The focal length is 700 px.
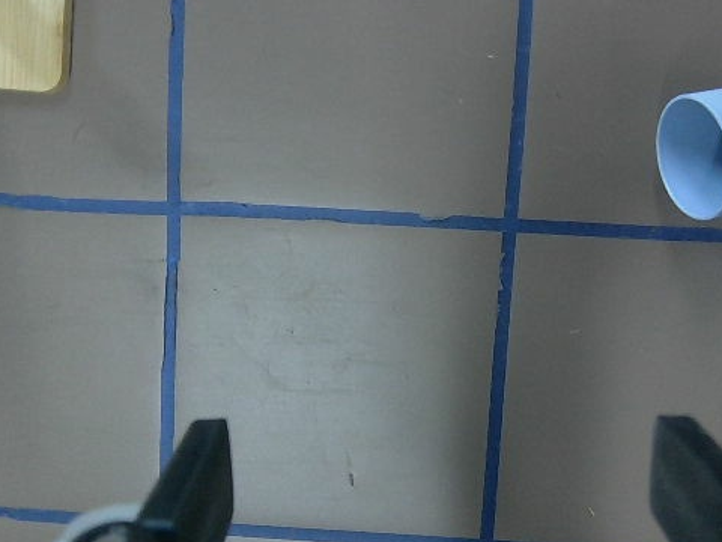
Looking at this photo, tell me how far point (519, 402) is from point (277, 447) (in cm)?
17.6

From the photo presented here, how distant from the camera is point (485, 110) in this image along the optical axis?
481mm

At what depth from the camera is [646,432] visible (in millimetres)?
488

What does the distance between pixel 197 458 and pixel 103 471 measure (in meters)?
0.429

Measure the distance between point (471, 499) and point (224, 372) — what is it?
0.198m

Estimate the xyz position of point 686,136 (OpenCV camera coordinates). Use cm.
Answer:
(20.7, -8.6, 43.5)

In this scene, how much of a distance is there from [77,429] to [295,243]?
209mm

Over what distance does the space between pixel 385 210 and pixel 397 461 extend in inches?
7.08

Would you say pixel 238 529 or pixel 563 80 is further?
pixel 238 529

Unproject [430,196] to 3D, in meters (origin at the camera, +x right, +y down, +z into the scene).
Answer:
(0.049, -0.052, 0.487)

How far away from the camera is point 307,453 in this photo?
1.649 ft

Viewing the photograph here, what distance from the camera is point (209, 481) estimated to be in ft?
0.426

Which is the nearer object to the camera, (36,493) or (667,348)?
(667,348)

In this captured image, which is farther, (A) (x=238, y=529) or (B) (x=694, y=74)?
(A) (x=238, y=529)

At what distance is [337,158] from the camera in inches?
19.23

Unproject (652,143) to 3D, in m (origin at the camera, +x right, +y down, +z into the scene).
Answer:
(0.202, -0.088, 0.476)

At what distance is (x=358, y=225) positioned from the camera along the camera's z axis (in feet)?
1.610

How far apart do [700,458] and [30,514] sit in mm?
517

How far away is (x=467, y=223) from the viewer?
19.16 inches

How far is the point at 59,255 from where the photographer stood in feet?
1.652

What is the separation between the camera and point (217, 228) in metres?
0.496
